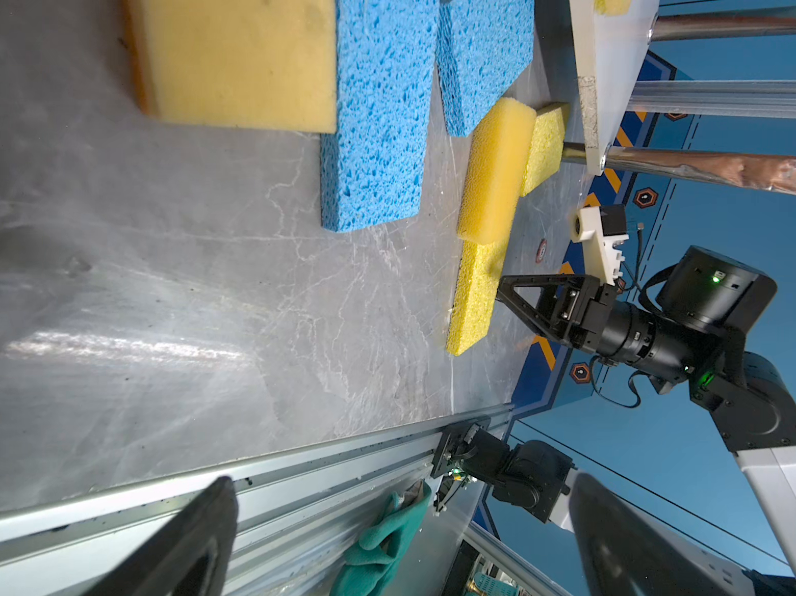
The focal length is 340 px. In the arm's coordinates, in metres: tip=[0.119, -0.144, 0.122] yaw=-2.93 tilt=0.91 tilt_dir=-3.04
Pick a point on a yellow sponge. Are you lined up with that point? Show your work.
Yellow sponge: at (231, 62)
Spot straight below the gripper: (198, 333)
Offset right in the image ≈ 0.030 m
Offset up in the image ≈ 0.096 m
Image right, in the arm's axes = (cos(yaw), sin(yaw)) = (cos(-2.93), sin(-2.93)) = (-0.978, -0.210)
Image up, in the arm's axes = (-sin(yaw), cos(yaw)) = (0.210, -0.978)
Move = offset right × image right + offset up × image up = 0.030 × (-0.978, -0.210) + 0.096 × (0.210, -0.978) = (-0.009, -0.100) m
New position = tip + move = (0.119, -0.144) + (-0.009, -0.100) = (0.110, -0.244) m
Distance to move = √((-0.009)² + (-0.100)²) = 0.100 m
Lined up (within 0.02 m)? 0.100 ≥ 0.02, so no
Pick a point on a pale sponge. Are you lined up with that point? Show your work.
Pale sponge: at (551, 117)
Spot straight below the gripper: (198, 333)
Offset right in the image ≈ 0.395 m
Offset up in the image ≈ 0.055 m
Image right, in the arm's axes = (cos(yaw), sin(yaw)) = (cos(-2.93), sin(-2.93)) = (-0.978, -0.210)
Image up, in the arm's axes = (-sin(yaw), cos(yaw)) = (0.210, -0.978)
Move = offset right × image right + offset up × image up = 0.395 × (-0.978, -0.210) + 0.055 × (0.210, -0.978) = (-0.375, -0.137) m
New position = tip + move = (0.119, -0.144) + (-0.375, -0.137) = (-0.256, -0.281) m
Distance to move = √((-0.375)² + (-0.137)²) = 0.399 m
Lined up (within 0.02 m)? 0.399 ≥ 0.02, so no
